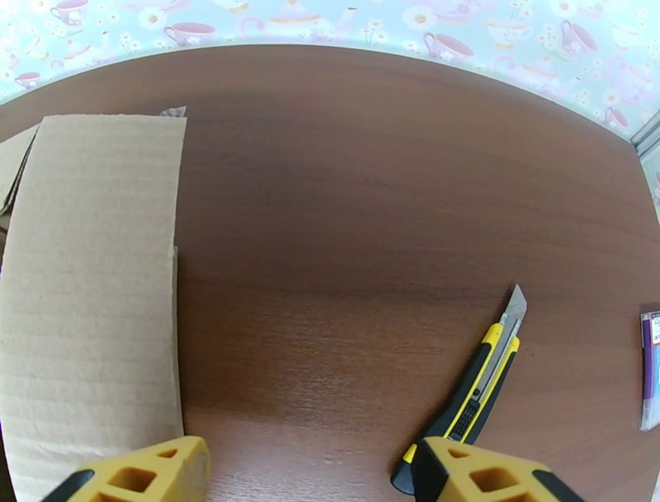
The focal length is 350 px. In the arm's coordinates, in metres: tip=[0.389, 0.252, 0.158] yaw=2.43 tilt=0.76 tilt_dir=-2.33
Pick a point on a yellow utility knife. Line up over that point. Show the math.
Yellow utility knife: pixel (470, 396)
Where the gripper would land: (313, 406)
Gap right in the picture ≈ 0.111 m
Gap up in the picture ≈ 0.000 m
Picture right, in the arm's axes = (cos(yaw), sin(yaw)) = (cos(2.43), sin(2.43)) = (-0.757, 0.653)
Picture up, in the arm's axes = (-sin(yaw), cos(yaw)) = (-0.653, -0.757)
Move = gap right · picture right + gap up · picture up = 0.111 · (-0.757, 0.653) + 0.000 · (-0.653, -0.757) = (-0.084, 0.072) m
New position = tip + move = (0.389, 0.252) + (-0.084, 0.072) = (0.305, 0.324) m
Distance to move = √((-0.084)² + 0.072²) = 0.111 m
Lined up to begin with (within 0.02 m)? 0.111 ≥ 0.02, so no
